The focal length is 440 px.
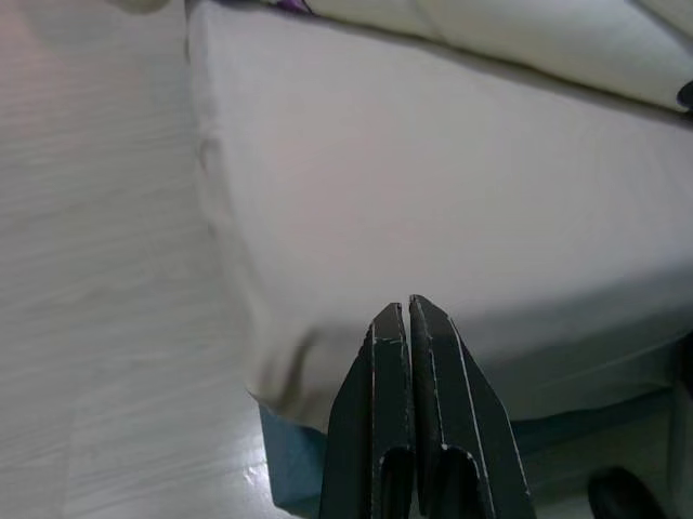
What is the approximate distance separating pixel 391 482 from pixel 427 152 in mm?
191

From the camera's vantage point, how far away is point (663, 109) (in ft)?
0.812

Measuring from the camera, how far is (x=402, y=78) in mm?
266

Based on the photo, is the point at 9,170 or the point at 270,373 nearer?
the point at 270,373

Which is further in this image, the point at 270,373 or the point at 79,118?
the point at 79,118

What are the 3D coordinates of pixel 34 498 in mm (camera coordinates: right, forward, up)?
(-386, 529, -288)

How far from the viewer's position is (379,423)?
0.071 meters

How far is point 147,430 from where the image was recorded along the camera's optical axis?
57.2cm

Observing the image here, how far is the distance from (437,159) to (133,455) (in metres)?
0.548

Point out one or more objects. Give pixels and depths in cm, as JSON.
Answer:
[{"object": "mattress", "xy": [434, 205], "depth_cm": 21.3}]

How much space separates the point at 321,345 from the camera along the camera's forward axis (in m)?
0.188

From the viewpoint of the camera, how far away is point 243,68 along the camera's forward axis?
0.279m

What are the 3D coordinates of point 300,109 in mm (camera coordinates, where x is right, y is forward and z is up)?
(-31, 254, 87)

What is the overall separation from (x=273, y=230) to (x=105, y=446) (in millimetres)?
516

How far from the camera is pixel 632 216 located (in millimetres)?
206

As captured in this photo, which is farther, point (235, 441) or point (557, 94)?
point (235, 441)

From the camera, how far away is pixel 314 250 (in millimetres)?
202

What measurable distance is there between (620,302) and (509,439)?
0.157 meters
